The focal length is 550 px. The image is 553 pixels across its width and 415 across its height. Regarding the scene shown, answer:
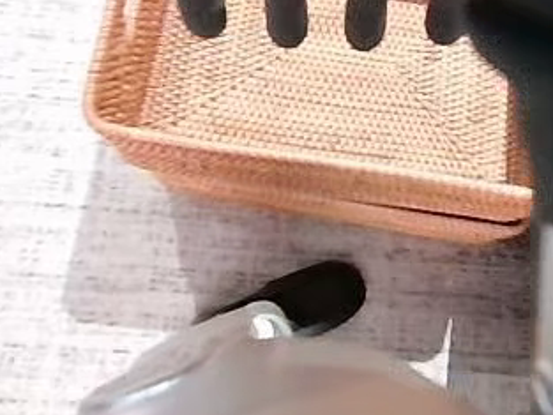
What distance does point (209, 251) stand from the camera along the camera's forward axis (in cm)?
59.6

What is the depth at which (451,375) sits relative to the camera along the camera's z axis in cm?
56.0

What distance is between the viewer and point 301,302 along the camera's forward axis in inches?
22.35

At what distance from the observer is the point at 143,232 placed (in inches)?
23.65

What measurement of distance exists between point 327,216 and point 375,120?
0.363 ft

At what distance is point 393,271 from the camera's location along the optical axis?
587mm

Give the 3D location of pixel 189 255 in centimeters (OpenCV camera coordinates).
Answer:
(-8.8, 5.0, 59.5)

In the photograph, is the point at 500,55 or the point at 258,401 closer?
the point at 500,55

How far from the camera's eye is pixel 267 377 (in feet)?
0.757

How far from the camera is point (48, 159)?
61.7 cm

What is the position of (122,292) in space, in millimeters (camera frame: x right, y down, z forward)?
(-154, 87, 588)

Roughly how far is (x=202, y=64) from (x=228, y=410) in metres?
0.418

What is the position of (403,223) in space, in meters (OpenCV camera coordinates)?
(0.127, 0.016, 0.538)

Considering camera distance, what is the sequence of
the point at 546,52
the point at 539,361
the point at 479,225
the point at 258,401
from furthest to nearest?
the point at 479,225
the point at 258,401
the point at 539,361
the point at 546,52

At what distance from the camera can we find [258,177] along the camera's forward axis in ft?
1.582

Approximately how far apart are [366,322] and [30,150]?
0.396m

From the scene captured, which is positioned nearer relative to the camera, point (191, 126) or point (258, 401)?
point (258, 401)

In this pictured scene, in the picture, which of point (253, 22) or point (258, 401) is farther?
point (253, 22)

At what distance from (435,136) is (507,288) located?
0.602 feet

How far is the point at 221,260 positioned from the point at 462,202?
0.270 meters

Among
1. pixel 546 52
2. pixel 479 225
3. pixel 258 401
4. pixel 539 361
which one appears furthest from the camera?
pixel 479 225

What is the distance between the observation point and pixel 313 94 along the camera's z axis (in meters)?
0.569

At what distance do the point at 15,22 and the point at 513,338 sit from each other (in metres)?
0.635
